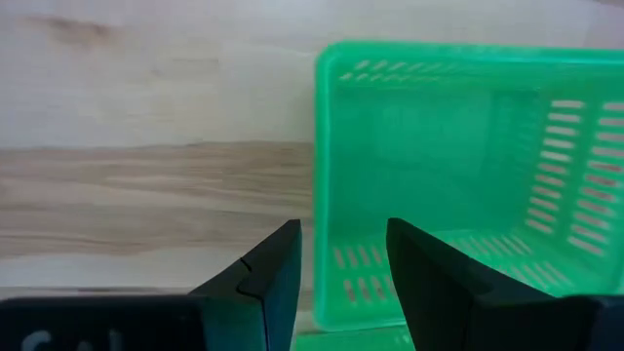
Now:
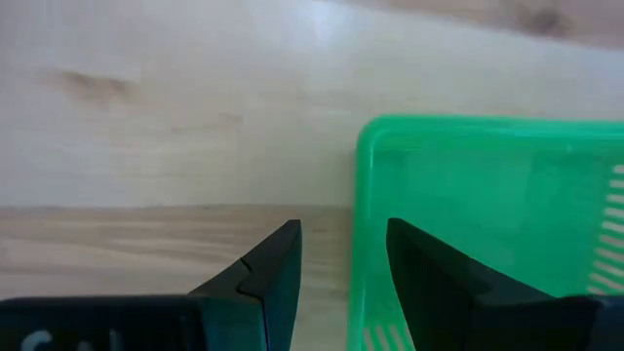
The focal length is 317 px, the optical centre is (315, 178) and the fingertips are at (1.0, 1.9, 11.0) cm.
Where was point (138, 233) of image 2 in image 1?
[132, 171]
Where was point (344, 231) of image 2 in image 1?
[311, 164]
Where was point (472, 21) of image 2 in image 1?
out of view
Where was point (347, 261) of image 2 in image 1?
[312, 192]
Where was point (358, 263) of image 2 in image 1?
[322, 191]
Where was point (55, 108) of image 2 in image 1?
[43, 54]
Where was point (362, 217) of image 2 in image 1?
[322, 151]
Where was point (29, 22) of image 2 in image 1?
out of view
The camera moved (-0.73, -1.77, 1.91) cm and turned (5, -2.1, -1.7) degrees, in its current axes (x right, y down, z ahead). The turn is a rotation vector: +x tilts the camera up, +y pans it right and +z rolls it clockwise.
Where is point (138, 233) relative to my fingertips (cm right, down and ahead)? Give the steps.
In image 1: (132, 171)
Lens distortion: small
With the camera's turn undone = (132, 171) rotated by (-5, 2.1, 1.7) degrees = (147, 193)
Shift in y = 193 − 233 = -40 px
Pixels from centre = 193 − 178 = 15 px
Depth = (focal length × move down − pixels from centre × move ahead) ÷ shift = (317 × (-1.77) − 15 × 1.91) ÷ (-40) = (-561.09 − 28.65) ÷ (-40) = -589.74 ÷ (-40) = 14.7 cm
Right of the camera = (x − centre x) × depth ÷ focal length = (138 − 315) × 14.7 ÷ 317 = -8.2 cm
Down from the camera = (y − centre y) × depth ÷ focal length = (233 − 178) × 14.7 ÷ 317 = 2.6 cm
Offset = (right, down, depth) − fingertips = (-8.2, 2.6, 14.7) − (1.0, 1.9, 11.0) = (-9.2, 0.7, 3.7) cm
Is that point where the fingertips would close? no
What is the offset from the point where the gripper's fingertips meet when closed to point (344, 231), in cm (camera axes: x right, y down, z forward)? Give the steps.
In image 1: (311, 164)
Lens distortion: small
With the camera's turn undone = (311, 164) rotated by (-5, 2.1, 1.7) degrees = (323, 192)
Shift in y = 192 − 231 = -39 px
Pixels from centre = 192 − 178 = 14 px
Depth = (focal length × move down − pixels from centre × move ahead) ÷ shift = (317 × (-1.77) − 14 × 1.91) ÷ (-39) = (-561.09 − 26.74) ÷ (-39) = -587.83 ÷ (-39) = 15.1 cm
Right of the camera = (x − centre x) × depth ÷ focal length = (344 − 315) × 15.1 ÷ 317 = 1.4 cm
Down from the camera = (y − centre y) × depth ÷ focal length = (231 − 178) × 15.1 ÷ 317 = 2.5 cm
Offset = (right, down, depth) − fingertips = (1.4, 2.5, 15.1) − (1.0, 1.9, 11.0) = (0.4, 0.6, 4.1) cm
Is that point where the fingertips would close? no
